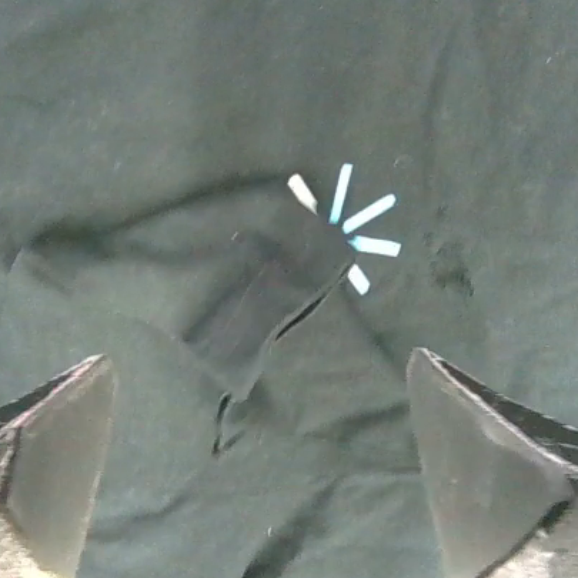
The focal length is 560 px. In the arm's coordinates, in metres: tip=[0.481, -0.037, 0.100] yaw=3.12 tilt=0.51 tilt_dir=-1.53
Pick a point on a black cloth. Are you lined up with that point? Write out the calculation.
Black cloth: pixel (37, 127)
Going straight down, the gripper lands at: (269, 266)
Error right in the image ≈ -0.085 m
Error up in the image ≈ 0.054 m
Image right, in the arm's axes = (cos(yaw), sin(yaw)) = (cos(3.12), sin(3.12)) = (-1.000, 0.022)
Image up, in the arm's axes = (-sin(yaw), cos(yaw)) = (-0.022, -1.000)
Move = error right · image right + error up · image up = -0.085 · (-1.000, 0.022) + 0.054 · (-0.022, -1.000) = (0.084, -0.056) m
New position = tip + move = (0.481, -0.037) + (0.084, -0.056) = (0.565, -0.093) m
Length of the move = √(0.084² + (-0.056)²) = 0.101 m
Lined up (within 0.02 m)? 0.101 ≥ 0.02, so no
